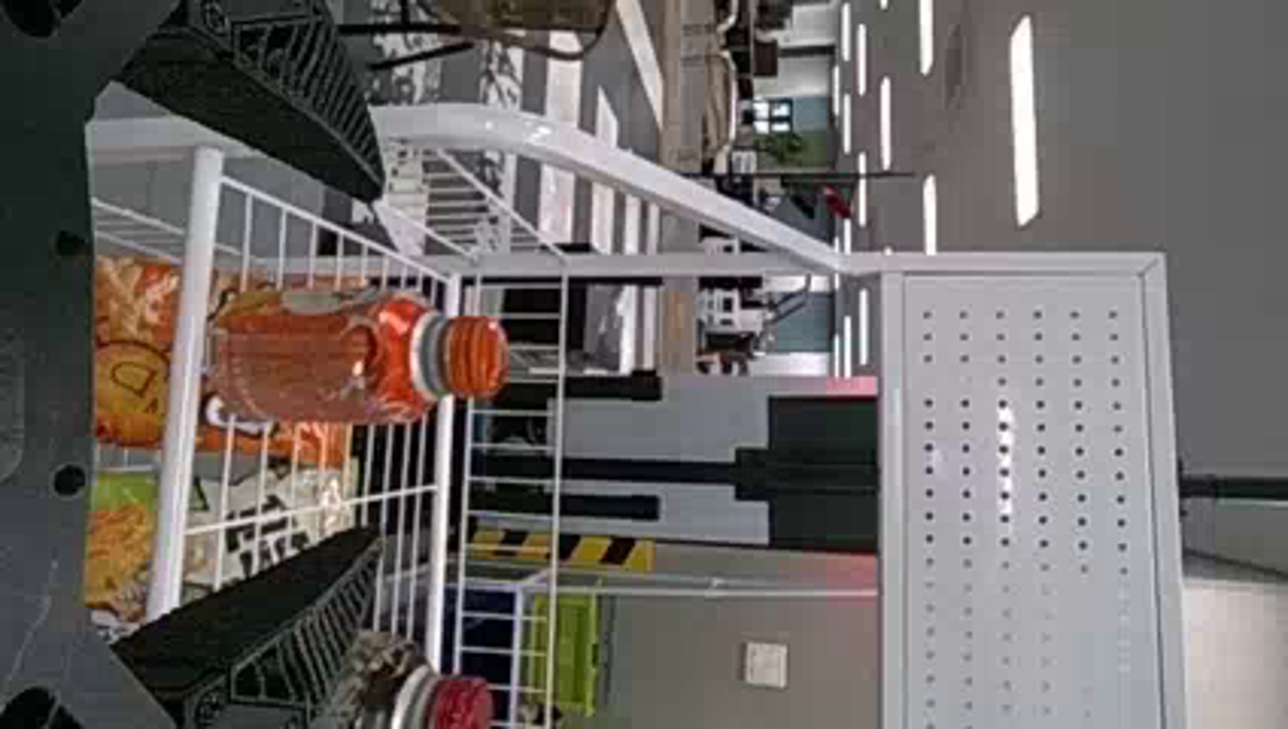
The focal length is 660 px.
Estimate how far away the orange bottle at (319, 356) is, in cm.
29.6
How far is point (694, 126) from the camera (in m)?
7.603
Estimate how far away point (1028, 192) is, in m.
3.764
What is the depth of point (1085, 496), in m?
0.449
